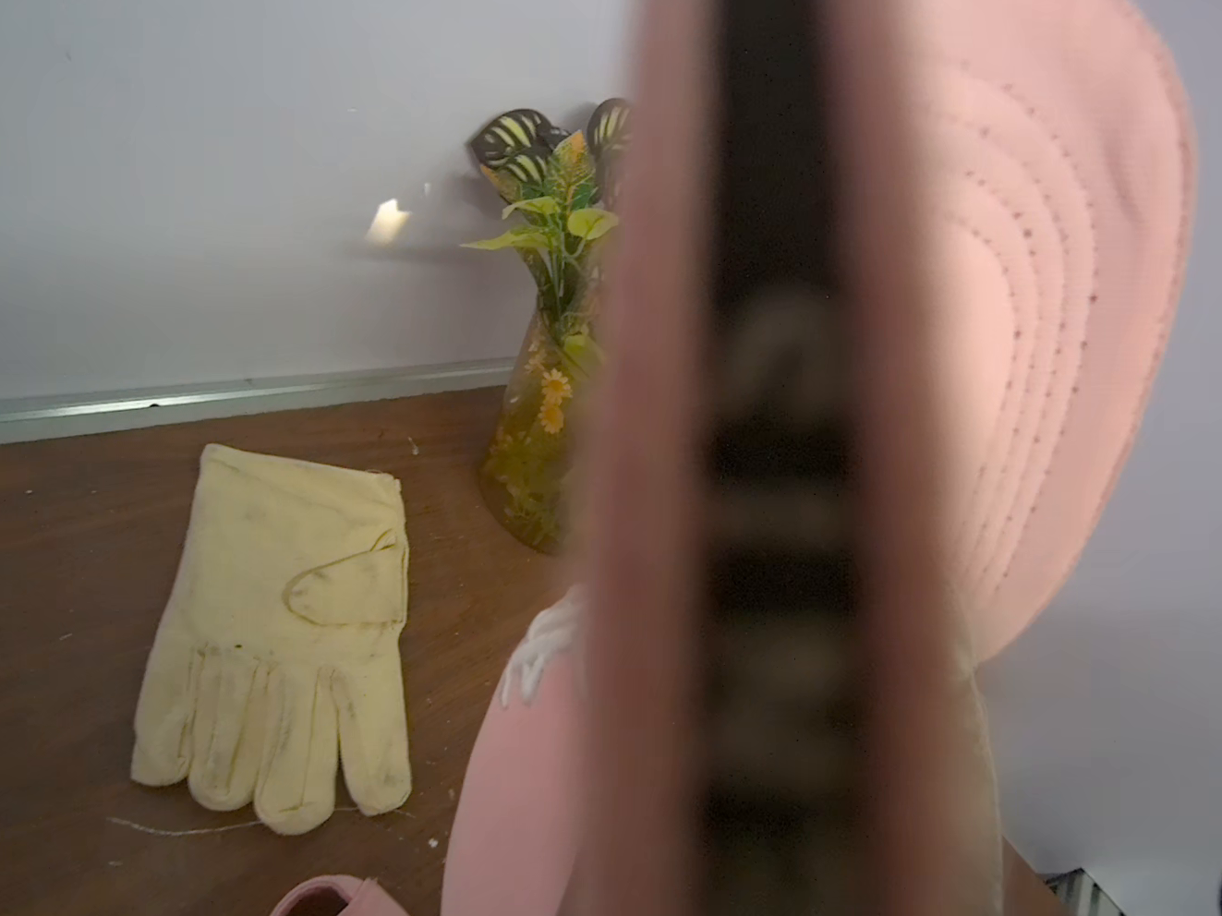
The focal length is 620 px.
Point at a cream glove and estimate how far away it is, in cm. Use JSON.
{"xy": [276, 668], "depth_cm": 35.5}
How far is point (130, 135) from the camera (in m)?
0.339
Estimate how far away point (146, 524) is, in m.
0.385
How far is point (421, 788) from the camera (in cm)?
36.5
